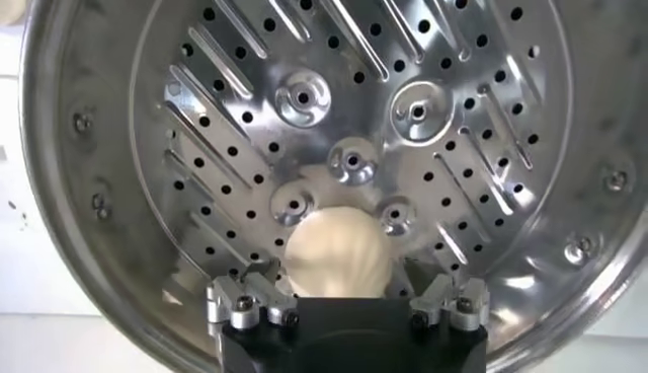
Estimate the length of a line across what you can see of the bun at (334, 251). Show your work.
True size: about 7.9 cm
Edges: (285, 251), (393, 251)
Size in pixels = 393 - 285 = 108 px
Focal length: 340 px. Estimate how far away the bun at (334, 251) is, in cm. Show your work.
Depth = focal length * true size / size in pixels = 340 * 7.9 / 108 = 24.9 cm
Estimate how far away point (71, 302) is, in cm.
43.5
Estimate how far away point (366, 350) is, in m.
0.13
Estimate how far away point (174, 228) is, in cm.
24.0
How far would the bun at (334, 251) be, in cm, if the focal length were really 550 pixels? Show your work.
Depth = focal length * true size / size in pixels = 550 * 7.9 / 108 = 40.2 cm
